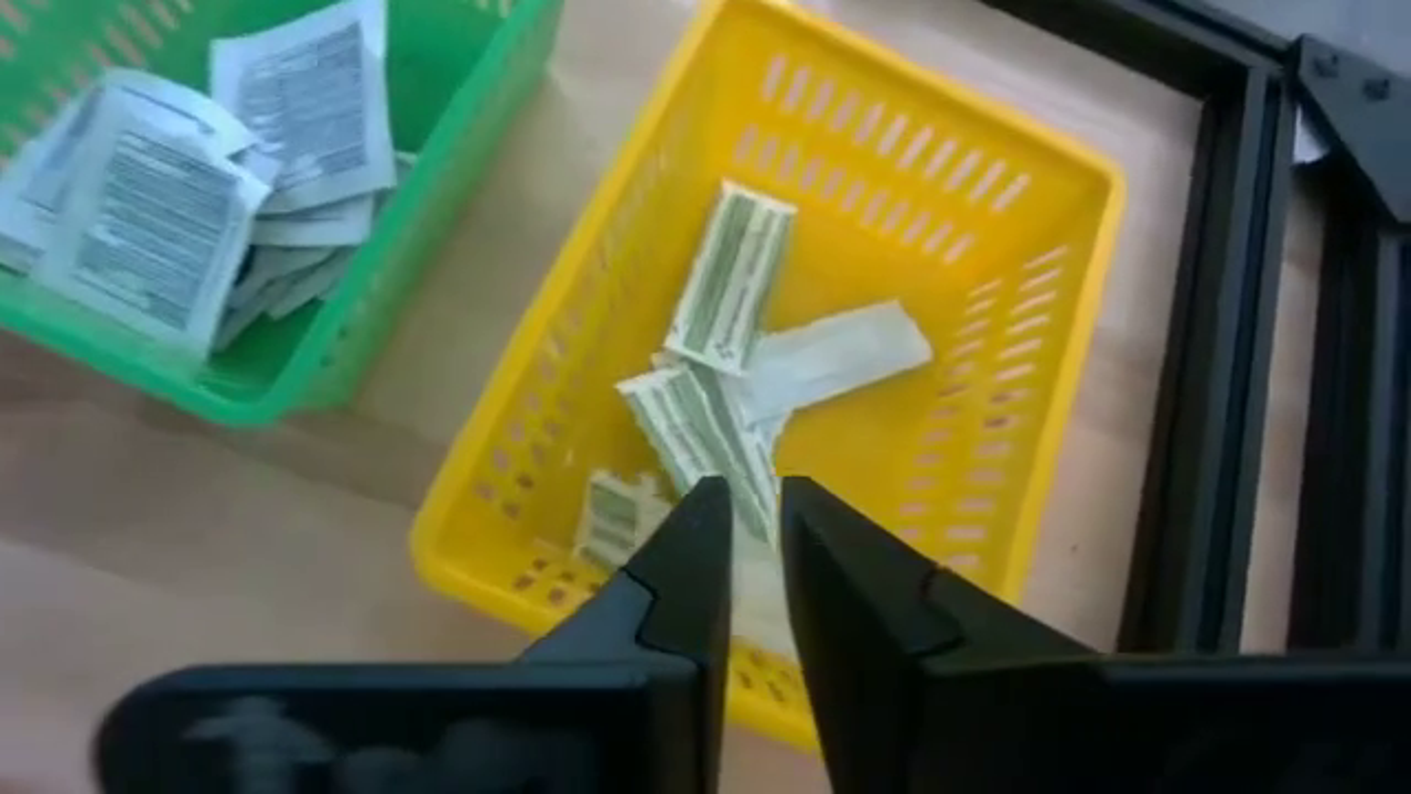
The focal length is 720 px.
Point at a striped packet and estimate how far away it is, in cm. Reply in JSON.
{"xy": [722, 305], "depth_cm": 20.3}
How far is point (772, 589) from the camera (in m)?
0.18
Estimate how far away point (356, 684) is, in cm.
3.5
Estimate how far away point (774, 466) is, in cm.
20.1
